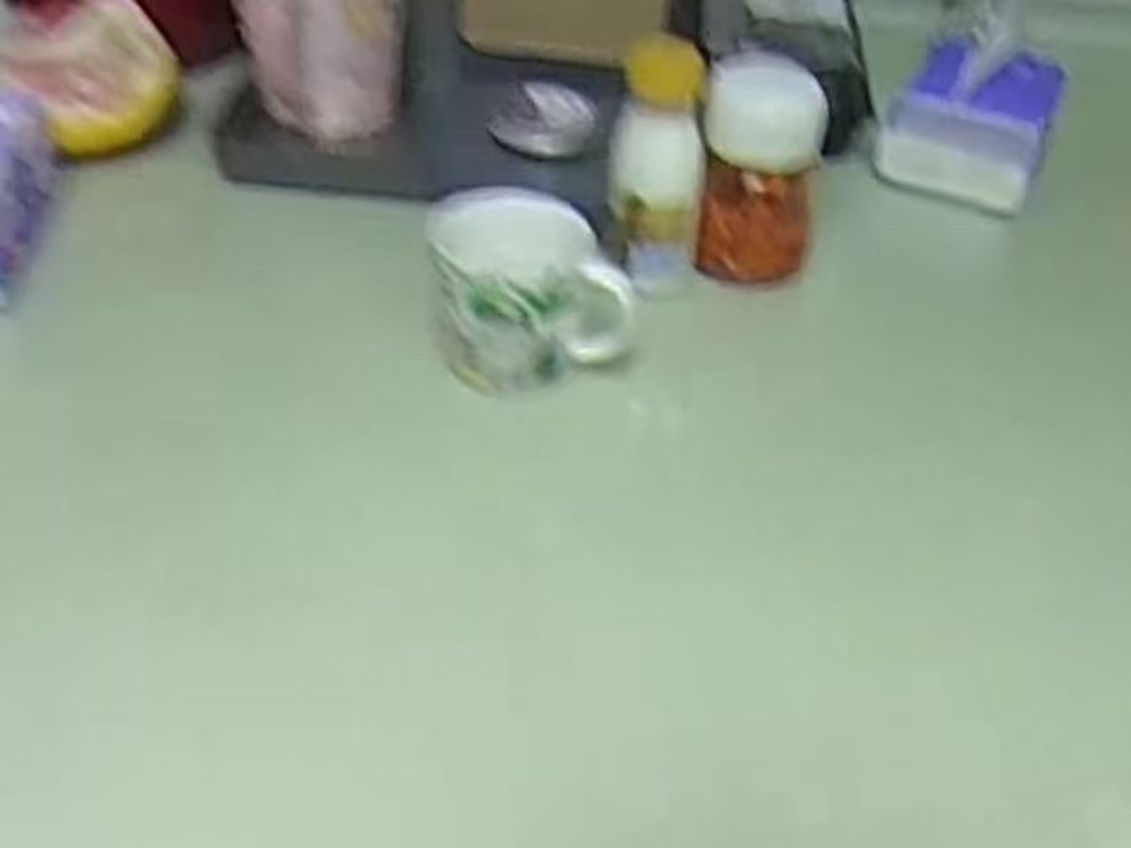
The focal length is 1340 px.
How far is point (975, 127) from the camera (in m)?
0.876
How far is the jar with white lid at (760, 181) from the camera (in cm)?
78.6
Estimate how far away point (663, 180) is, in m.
0.745
